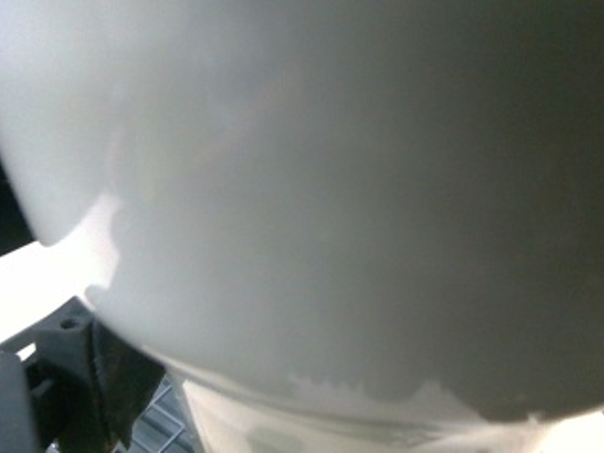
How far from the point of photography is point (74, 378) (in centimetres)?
7.4

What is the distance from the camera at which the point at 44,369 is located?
75 mm

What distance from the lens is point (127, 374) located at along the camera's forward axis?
8.2 cm

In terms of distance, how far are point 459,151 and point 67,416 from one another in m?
0.080

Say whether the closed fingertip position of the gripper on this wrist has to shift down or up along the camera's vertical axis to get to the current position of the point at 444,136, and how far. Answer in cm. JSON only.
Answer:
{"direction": "up", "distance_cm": 1.6}

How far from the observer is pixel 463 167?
0.045 meters

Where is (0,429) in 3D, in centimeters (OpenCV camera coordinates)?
(-4.2, 2.8, 5.9)

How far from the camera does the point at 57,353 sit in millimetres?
74

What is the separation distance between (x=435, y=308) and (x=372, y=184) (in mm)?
19

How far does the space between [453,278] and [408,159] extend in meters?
0.017

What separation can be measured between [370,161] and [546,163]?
20 mm

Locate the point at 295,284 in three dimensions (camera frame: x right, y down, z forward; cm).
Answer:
(-0.1, 0.8, 5.4)

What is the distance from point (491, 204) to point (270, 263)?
2.8cm

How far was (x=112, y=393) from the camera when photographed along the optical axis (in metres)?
0.078

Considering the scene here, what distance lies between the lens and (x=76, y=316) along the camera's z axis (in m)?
0.078

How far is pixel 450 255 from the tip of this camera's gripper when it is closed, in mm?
63

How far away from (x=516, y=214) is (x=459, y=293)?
12 millimetres

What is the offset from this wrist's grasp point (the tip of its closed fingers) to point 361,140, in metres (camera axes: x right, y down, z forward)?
(-0.008, -0.016, -0.066)

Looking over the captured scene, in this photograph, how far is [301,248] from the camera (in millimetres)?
52

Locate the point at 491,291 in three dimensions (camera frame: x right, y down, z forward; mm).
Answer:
(24, 8, 51)

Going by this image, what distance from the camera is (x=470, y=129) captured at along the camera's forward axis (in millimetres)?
44
